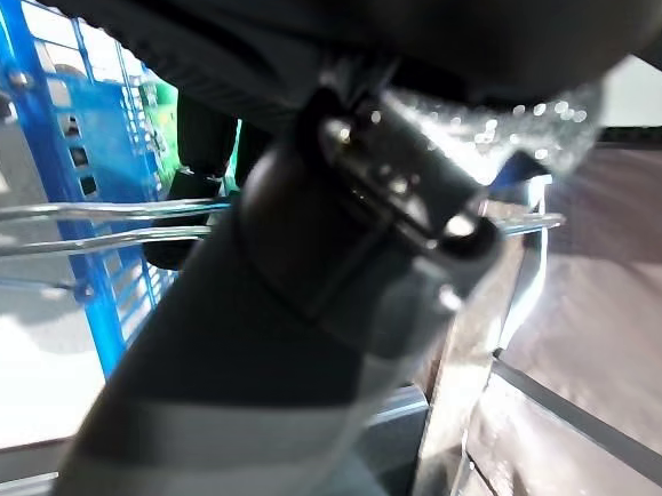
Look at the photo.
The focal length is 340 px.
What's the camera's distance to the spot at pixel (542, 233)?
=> 729 millimetres.
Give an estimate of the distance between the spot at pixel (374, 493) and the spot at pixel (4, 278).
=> 758 millimetres.
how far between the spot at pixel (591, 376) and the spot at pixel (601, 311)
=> 126 millimetres.
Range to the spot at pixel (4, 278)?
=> 413 millimetres.
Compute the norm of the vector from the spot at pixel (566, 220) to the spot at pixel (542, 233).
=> 58 millimetres.
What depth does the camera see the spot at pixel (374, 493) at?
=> 717 millimetres.
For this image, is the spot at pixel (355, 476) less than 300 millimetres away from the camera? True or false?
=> False.
